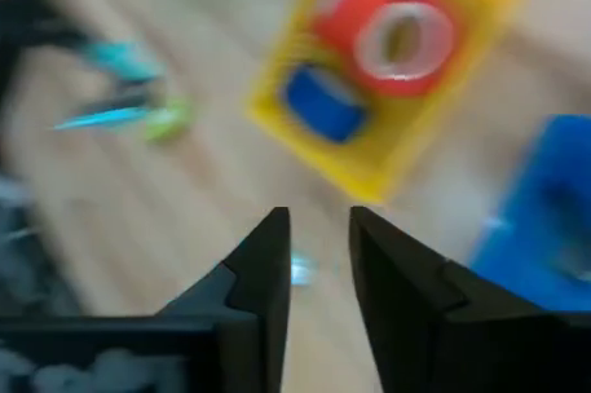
longest side of the blue tape roll at (323, 101) (inches): 2.2
